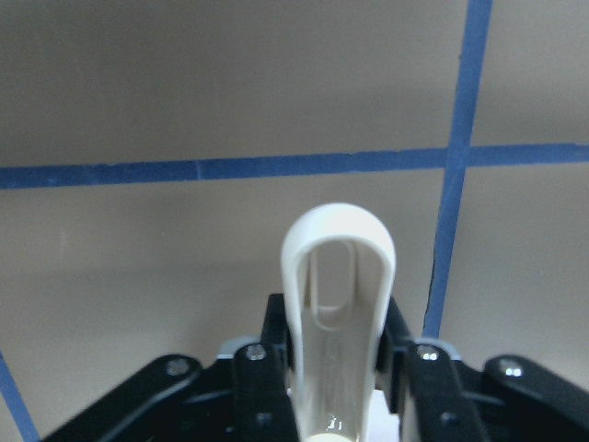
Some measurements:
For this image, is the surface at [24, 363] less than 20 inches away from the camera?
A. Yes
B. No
A
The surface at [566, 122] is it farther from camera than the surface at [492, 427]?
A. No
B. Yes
B
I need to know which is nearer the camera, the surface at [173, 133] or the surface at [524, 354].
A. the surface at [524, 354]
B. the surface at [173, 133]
B
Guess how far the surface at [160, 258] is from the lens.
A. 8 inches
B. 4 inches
A
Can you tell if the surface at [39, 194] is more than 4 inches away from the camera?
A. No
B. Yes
B
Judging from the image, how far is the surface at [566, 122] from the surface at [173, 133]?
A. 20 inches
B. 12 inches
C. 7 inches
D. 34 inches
C
